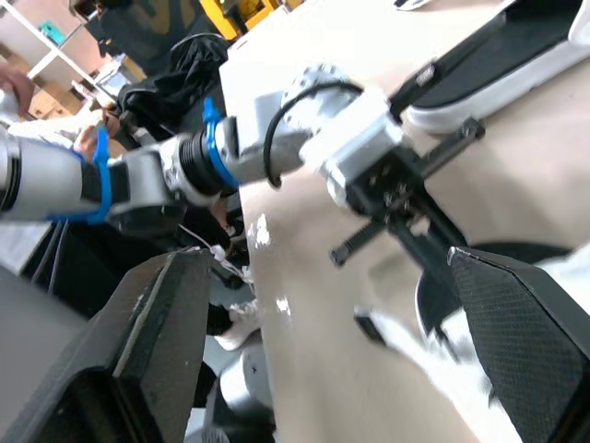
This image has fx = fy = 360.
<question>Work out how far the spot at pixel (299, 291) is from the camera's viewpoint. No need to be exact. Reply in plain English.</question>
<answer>It's 28cm away.</answer>
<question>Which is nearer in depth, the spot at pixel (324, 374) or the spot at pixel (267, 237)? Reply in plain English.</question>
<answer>The closer one is the spot at pixel (324, 374).</answer>
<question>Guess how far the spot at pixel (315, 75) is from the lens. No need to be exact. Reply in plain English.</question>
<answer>26cm, roughly.</answer>
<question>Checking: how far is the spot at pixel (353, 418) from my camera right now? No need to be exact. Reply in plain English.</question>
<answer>Somewhere near 20cm.</answer>
